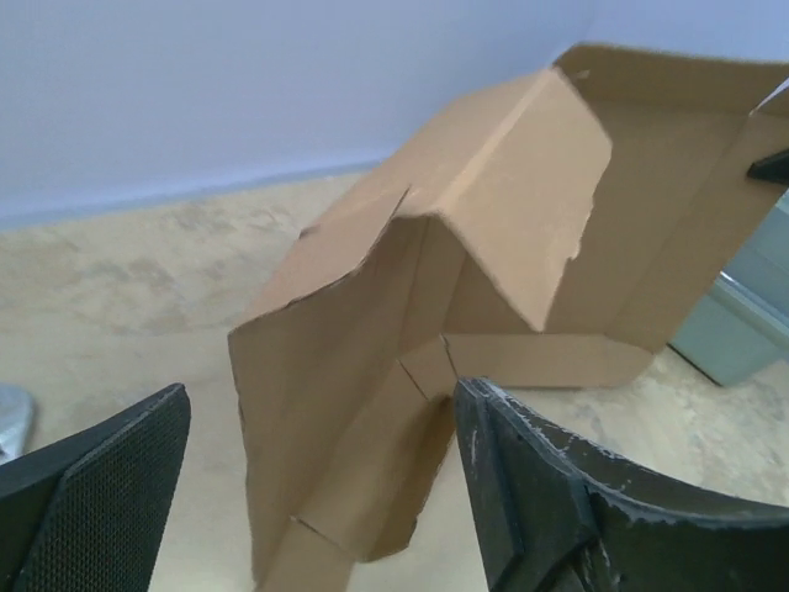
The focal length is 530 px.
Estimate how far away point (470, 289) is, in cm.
49.8
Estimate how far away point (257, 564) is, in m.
0.33
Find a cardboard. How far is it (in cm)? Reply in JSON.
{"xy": [512, 262], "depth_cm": 20.0}
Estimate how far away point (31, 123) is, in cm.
49.3
